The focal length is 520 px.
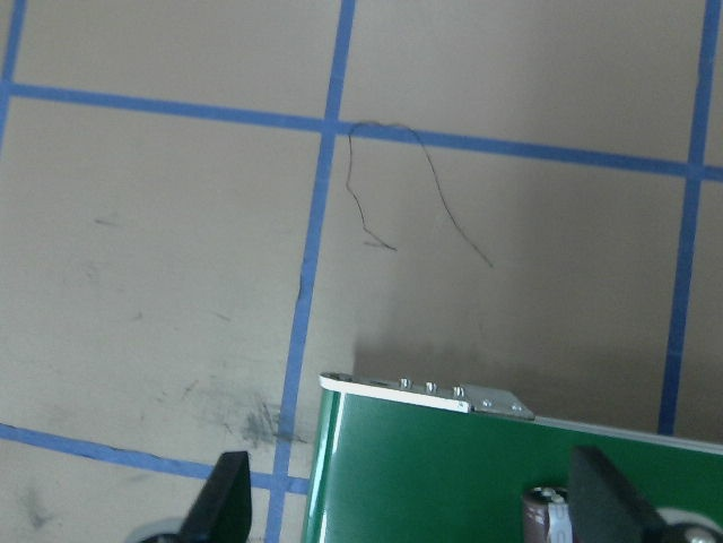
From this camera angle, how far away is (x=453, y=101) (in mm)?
343

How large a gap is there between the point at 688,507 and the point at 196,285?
1.014ft

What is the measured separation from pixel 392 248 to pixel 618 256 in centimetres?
14.4

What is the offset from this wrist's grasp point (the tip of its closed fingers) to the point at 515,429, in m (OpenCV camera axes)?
(0.064, 0.022, 0.106)

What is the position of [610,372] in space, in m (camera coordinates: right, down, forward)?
(0.154, 0.064, 0.329)

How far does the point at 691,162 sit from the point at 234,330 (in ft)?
1.032

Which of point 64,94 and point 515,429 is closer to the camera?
point 515,429

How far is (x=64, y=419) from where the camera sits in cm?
35.2

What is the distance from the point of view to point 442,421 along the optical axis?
26.8 centimetres

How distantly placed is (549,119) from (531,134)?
0.015m

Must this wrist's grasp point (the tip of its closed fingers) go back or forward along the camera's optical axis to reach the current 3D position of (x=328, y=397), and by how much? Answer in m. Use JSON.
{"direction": "forward", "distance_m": 0.113}

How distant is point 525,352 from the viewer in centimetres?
33.3

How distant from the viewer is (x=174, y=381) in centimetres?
34.8

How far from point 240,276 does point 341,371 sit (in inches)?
3.63

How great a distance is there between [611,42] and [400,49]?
0.449 ft

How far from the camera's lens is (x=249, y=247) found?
0.349 meters

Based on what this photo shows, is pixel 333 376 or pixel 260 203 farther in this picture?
pixel 260 203

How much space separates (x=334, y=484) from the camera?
271 millimetres

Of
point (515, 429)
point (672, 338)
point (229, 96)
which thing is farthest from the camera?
point (229, 96)

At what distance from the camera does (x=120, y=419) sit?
1.146 feet

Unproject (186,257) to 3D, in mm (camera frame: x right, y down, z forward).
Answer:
(-121, -9, 351)

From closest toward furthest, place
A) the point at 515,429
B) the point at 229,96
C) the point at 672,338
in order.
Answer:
the point at 515,429, the point at 672,338, the point at 229,96

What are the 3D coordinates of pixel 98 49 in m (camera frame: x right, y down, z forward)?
(-0.186, -0.154, 0.361)

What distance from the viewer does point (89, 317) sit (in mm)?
354

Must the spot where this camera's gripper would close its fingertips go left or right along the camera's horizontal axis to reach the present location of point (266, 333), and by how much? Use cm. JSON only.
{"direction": "left", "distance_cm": 7.8}

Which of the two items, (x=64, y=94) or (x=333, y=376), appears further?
(x=64, y=94)

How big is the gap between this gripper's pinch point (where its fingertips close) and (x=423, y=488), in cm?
12.1
